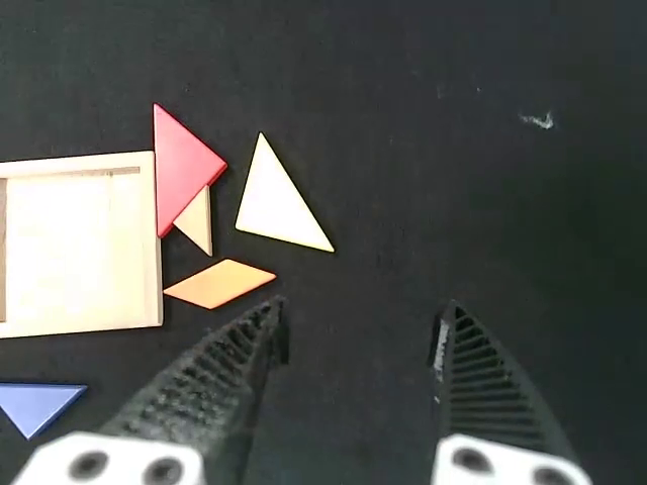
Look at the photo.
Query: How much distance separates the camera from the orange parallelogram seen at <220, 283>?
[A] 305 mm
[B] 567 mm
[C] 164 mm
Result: A
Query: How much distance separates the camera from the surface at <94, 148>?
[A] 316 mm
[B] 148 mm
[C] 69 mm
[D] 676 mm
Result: A
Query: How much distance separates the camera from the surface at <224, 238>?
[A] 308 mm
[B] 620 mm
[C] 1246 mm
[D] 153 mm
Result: A
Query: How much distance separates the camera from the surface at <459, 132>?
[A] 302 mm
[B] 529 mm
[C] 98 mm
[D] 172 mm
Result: A
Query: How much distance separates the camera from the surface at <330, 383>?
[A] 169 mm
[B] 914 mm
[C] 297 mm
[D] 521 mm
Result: C
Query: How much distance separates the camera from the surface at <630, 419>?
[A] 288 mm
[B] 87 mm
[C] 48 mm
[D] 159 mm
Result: A
